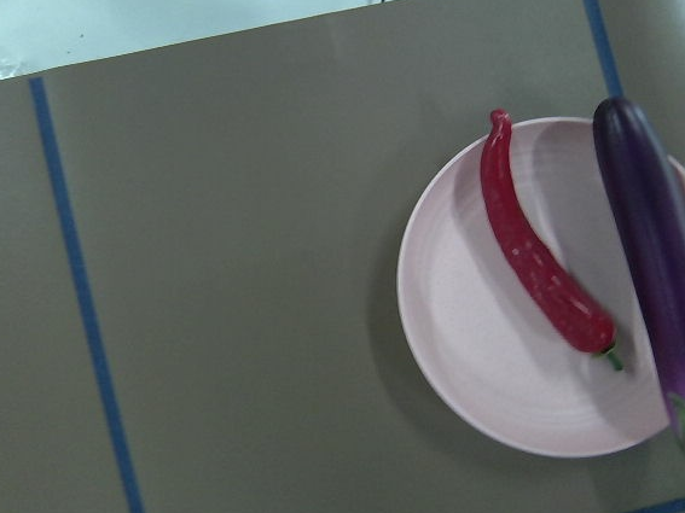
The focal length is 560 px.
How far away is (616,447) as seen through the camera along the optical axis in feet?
1.214

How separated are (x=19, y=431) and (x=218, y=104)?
260 mm

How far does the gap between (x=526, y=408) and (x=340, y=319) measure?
0.454 ft

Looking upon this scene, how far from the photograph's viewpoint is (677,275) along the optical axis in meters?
0.341

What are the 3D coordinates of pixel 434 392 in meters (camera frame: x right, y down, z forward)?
(0.063, 0.094, 0.386)

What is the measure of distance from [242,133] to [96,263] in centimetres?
13.4

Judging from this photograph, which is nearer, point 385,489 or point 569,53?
point 385,489

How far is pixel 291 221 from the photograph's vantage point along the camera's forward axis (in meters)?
0.388

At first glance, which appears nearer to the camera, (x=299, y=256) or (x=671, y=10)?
(x=299, y=256)

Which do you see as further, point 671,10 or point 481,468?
point 671,10

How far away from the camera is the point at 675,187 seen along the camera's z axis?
1.145 ft

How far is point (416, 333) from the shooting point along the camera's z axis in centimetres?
37.1

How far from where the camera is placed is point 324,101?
39.6 centimetres

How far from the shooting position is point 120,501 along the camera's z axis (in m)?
0.374

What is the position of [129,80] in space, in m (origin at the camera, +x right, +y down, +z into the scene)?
(-0.148, -0.123, 0.392)

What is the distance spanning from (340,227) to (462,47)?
156 millimetres

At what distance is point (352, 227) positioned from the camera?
15.35 inches

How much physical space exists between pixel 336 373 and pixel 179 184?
170mm

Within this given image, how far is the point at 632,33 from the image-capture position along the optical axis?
16.13 inches

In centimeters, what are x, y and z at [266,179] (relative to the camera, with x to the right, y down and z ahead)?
(-5.3, -5.4, 39.0)

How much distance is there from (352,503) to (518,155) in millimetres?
265
